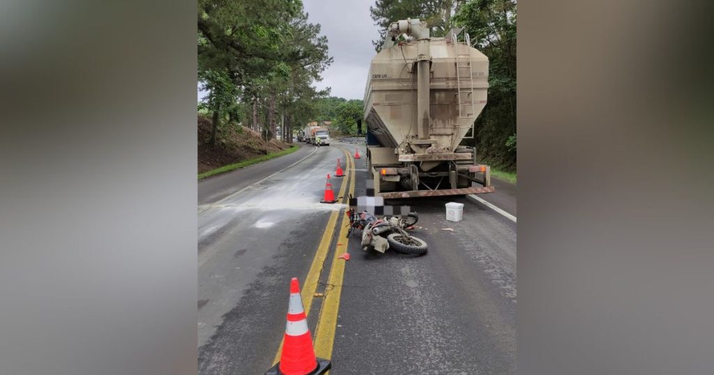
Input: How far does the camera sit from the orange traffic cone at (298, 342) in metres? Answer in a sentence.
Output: From where the picture was taken, the orange traffic cone at (298, 342) is about 3.89m away.
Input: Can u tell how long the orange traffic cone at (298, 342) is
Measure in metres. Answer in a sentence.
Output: The physical length of the orange traffic cone at (298, 342) comes to roughly 0.76m.
